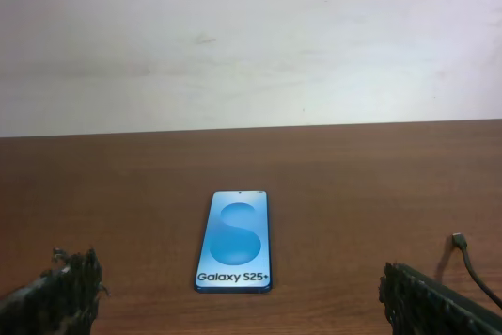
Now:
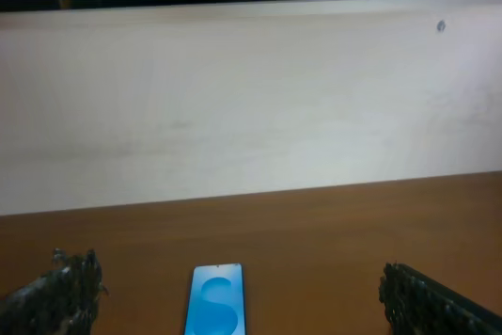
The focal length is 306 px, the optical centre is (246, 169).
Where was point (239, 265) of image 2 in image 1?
[263, 193]
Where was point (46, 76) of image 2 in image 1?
out of view
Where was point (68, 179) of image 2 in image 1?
[84, 100]
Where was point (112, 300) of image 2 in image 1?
[124, 218]
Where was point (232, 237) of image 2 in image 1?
[257, 167]
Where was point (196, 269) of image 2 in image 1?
[216, 194]
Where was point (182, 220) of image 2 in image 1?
[203, 149]
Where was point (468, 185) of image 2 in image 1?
out of view
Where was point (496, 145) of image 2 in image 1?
out of view
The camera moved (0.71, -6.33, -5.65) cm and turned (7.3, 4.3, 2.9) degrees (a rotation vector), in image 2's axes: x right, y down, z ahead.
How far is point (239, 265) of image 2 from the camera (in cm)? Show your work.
In image 1: (263, 193)
Lens distortion: small
Without the rotation = (263, 193) rotated by (-7.3, -4.3, -2.9) degrees = (242, 232)
Parallax in y = 232 - 265 = -33 px
Pixels from centre = 232 - 169 = 63 px
Depth = (focal length * move down - pixels from centre * move ahead) / parallax = (306 * (-6.33) - 63 * (-5.65)) / (-33) = (-1936.98 - (-355.95)) / (-33) = -1581.03 / (-33) = 47.9 cm
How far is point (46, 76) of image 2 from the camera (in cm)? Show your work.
In image 1: out of view, so can't triangulate
Depth ≈ 55.8 cm
